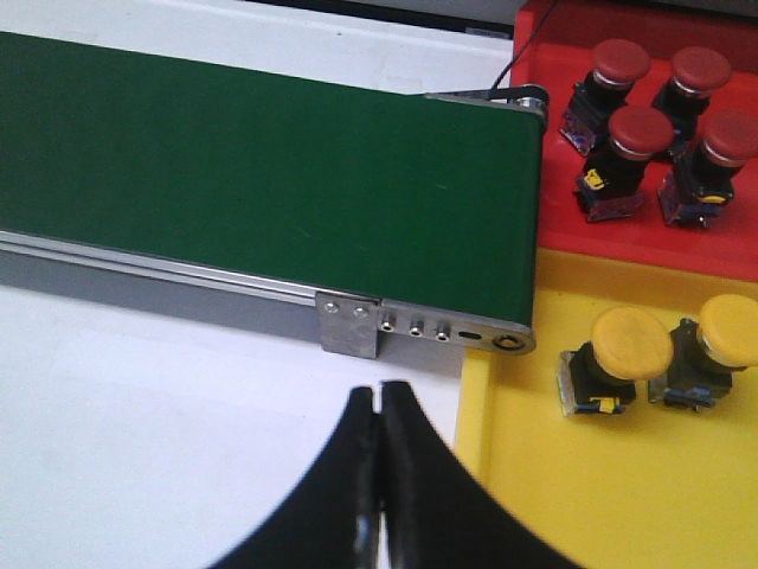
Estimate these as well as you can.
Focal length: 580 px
1. Where would the yellow tray at [648, 486] land, top or bottom, once the image is given a quarter-turn clockwise?
bottom
2. Suppose a robot labels objects in order along a horizontal pass, and the metal bracket at [348, 319] gets an earlier label than the yellow button at [633, 346]. Did it start at the right or left?
left
3. In a pixel editor, which arrow, right or left, would you hold to drag a marker placed on the yellow button at [633, 346] over to the metal bracket at [348, 319]?
left
